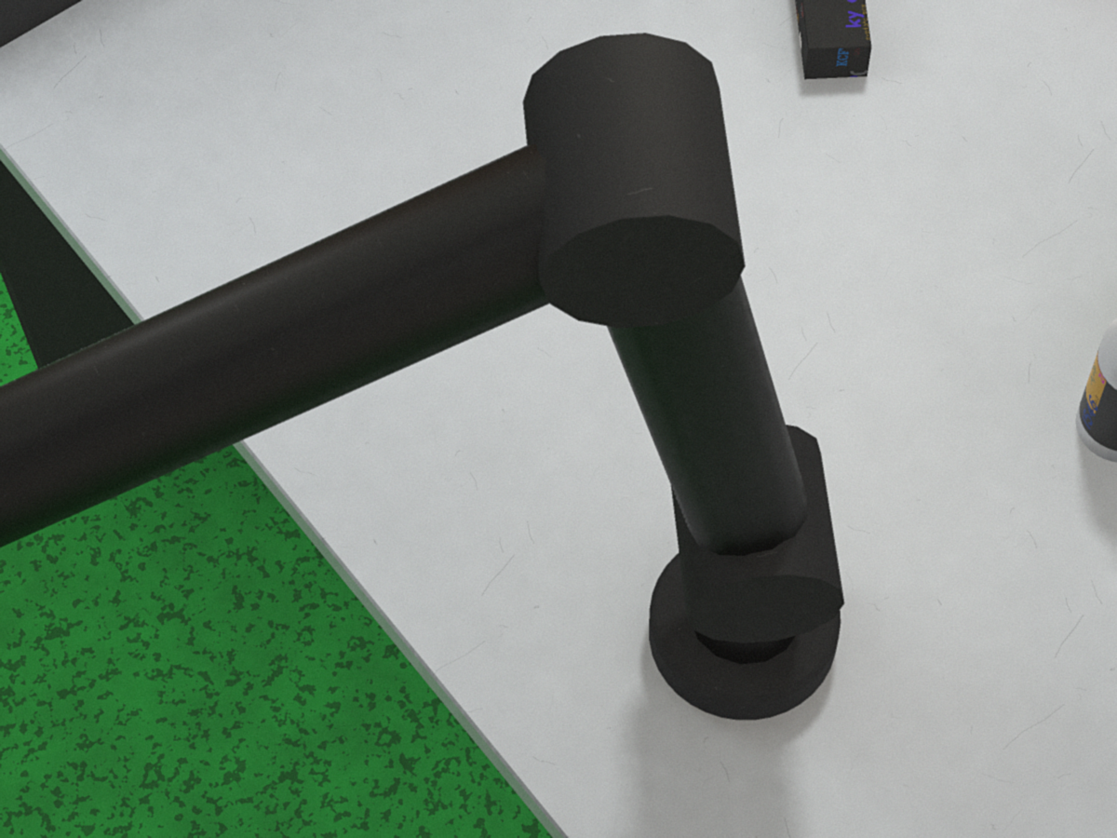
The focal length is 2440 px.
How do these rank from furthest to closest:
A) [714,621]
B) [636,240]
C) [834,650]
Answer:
[834,650]
[714,621]
[636,240]

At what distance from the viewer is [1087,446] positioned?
1.663 meters

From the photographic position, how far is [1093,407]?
1.627 m

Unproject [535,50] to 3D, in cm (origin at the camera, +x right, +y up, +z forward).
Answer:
(-1.7, 27.7, 183.8)

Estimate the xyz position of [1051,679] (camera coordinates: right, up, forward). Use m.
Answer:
(0.319, -0.169, 1.581)

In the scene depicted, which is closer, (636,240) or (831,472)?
(636,240)

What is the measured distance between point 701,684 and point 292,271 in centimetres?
51.6

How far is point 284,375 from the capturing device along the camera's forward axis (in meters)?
1.140

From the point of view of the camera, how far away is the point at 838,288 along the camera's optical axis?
5.678ft

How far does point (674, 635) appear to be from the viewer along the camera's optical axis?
1562mm

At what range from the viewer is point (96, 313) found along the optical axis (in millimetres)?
2183

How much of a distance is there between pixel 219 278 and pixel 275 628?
60.3 cm

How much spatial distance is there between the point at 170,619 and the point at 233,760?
0.509ft

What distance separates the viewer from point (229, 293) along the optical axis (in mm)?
1151

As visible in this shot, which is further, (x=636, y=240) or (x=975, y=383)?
(x=975, y=383)

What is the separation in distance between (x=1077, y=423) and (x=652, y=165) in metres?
0.670

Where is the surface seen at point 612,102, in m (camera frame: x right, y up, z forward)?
(0.024, 0.143, 1.104)

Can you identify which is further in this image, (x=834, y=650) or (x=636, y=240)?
(x=834, y=650)

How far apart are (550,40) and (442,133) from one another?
117 mm

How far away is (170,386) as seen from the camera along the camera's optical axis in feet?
3.754

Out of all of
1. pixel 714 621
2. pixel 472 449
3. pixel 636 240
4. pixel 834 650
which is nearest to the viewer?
pixel 636 240

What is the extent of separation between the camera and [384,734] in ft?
7.264

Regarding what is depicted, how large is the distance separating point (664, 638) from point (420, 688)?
0.710 metres
